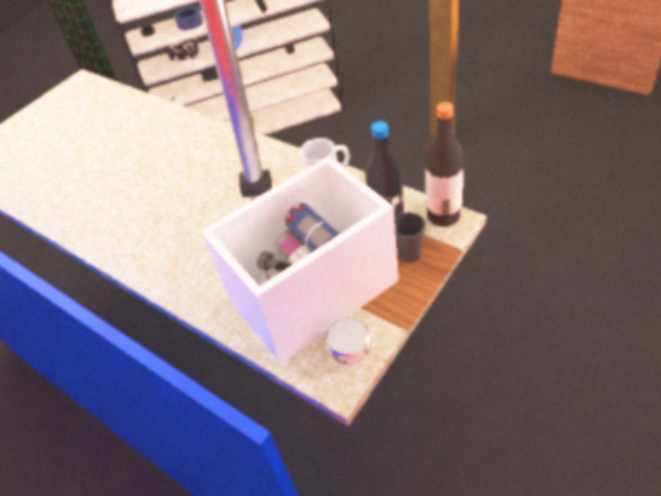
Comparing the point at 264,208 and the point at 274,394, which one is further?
the point at 274,394

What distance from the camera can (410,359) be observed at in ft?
6.623

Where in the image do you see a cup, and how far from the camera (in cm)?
(410, 245), 125.7 cm

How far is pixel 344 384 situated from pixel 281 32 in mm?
1937

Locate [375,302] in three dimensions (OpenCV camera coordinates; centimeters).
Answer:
(9.2, 11.1, 125.6)

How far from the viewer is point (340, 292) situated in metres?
1.176

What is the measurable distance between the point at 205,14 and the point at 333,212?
0.490 meters

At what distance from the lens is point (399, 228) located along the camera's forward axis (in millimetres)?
1299

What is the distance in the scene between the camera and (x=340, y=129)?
9.364ft

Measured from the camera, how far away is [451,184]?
4.166 ft

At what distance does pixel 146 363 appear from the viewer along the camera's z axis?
3.046 ft

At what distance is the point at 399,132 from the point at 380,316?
170.2cm

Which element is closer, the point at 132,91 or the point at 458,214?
the point at 458,214

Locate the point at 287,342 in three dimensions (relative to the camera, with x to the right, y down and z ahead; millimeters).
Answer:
(-82, 178, 1161)

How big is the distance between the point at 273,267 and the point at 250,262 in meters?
0.080

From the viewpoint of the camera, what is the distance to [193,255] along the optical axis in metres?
1.403

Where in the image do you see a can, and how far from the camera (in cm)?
[347, 340], 116.4 cm

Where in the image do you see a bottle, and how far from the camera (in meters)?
[445, 172], 1.242 meters

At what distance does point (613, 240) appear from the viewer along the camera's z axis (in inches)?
88.00

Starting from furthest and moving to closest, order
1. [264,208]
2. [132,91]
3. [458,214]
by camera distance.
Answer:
[132,91], [458,214], [264,208]

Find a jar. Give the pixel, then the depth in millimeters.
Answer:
[309,226], 1164 millimeters
